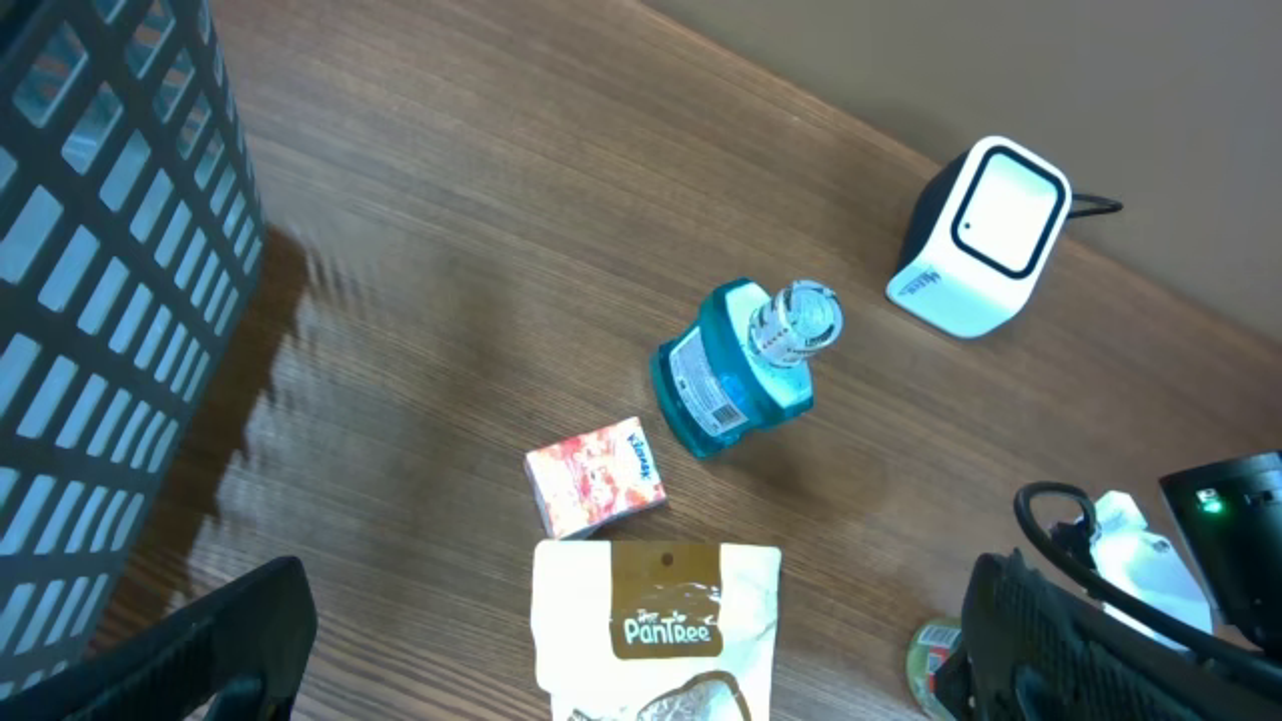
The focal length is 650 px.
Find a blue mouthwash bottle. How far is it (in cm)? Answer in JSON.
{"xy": [728, 369], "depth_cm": 32.2}
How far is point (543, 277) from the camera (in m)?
0.441
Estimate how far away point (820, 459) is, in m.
0.455
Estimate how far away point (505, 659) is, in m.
0.367
